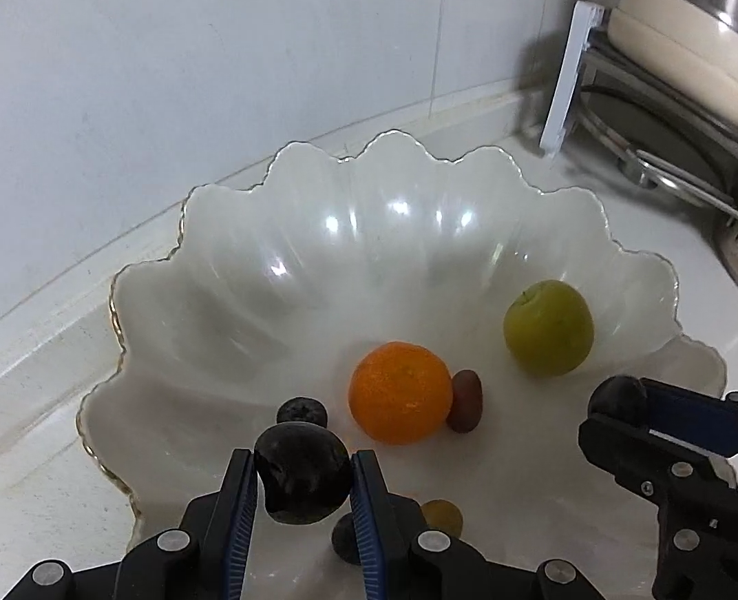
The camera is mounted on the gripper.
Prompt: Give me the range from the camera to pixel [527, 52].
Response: 37 cm

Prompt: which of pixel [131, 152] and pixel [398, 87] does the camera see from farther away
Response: pixel [398, 87]

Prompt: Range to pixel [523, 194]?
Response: 24 cm

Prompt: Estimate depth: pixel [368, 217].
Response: 24 cm

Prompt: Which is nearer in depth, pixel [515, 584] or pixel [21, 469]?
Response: pixel [515, 584]

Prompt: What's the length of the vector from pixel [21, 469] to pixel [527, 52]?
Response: 55 cm

